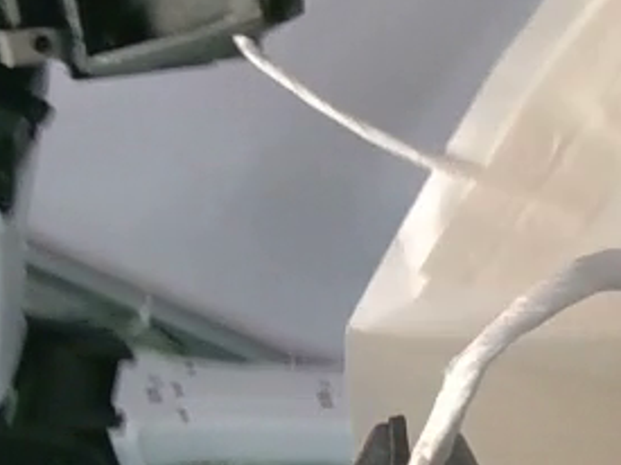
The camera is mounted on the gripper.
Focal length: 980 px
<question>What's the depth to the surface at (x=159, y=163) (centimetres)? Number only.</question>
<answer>87.6</answer>
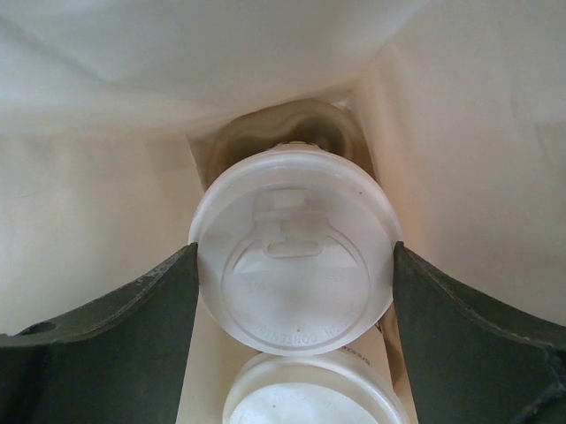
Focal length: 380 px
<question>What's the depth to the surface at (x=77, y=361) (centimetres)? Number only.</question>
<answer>6.5</answer>
